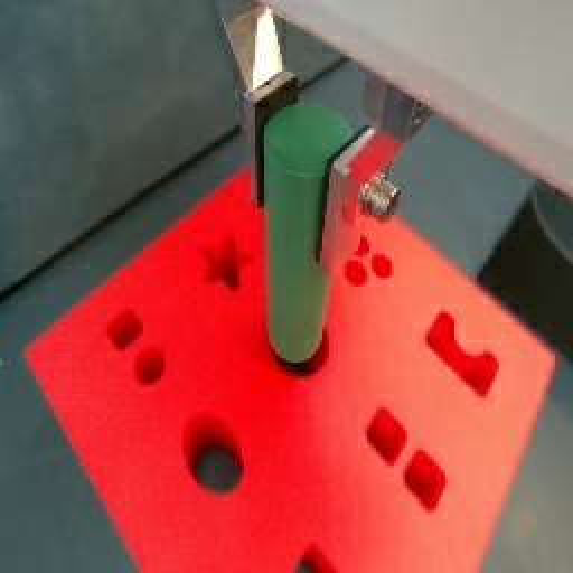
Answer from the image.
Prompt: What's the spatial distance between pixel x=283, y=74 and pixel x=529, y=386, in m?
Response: 0.197

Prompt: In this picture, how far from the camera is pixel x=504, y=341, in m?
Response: 0.221

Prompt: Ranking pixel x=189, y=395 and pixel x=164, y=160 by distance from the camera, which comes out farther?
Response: pixel x=164, y=160

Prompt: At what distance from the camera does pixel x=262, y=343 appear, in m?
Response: 0.209

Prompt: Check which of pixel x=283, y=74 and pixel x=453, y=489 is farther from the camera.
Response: pixel x=453, y=489

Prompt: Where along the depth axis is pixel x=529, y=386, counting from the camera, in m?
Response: 0.209

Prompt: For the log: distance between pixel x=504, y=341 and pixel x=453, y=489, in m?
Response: 0.086

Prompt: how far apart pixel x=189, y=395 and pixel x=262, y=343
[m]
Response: 0.047

